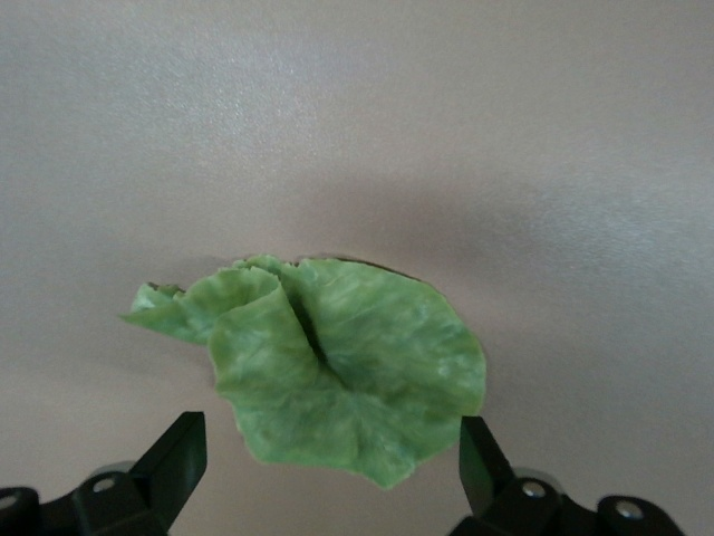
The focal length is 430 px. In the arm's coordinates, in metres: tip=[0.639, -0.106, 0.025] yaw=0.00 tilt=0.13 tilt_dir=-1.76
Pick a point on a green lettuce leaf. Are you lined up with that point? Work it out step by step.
Green lettuce leaf: at (348, 367)
Spot straight below the gripper: (338, 402)
Error right in the image: about 0.005 m
Error up in the image: about 0.015 m
Image right, in the arm's axes = (cos(yaw), sin(yaw)) = (cos(0.00), sin(0.00)) = (1.000, 0.000)
Image up, in the arm's axes = (-sin(yaw), cos(yaw)) = (0.000, 1.000)
Move = error right * image right + error up * image up = 0.005 * (1.000, 0.000) + 0.015 * (0.000, 1.000) = (0.005, 0.015) m
New position = tip + move = (0.639, -0.106) + (0.005, 0.015) = (0.644, -0.091) m
Distance to move = sqrt(0.005^2 + 0.015^2) = 0.016 m
Lined up (within 0.02 m)? 0.016 < 0.02, so yes
